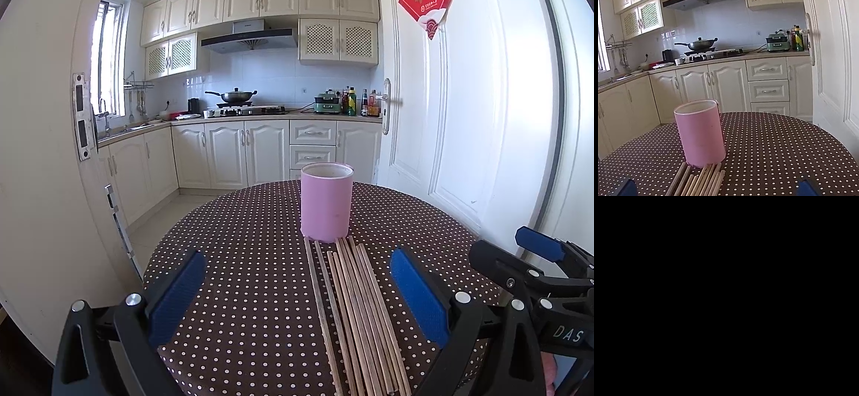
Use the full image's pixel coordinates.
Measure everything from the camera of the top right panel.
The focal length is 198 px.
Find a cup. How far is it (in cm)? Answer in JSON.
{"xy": [701, 137], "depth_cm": 31.4}
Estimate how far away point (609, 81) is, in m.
2.01
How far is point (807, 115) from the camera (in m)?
1.70
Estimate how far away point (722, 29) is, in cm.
203.6
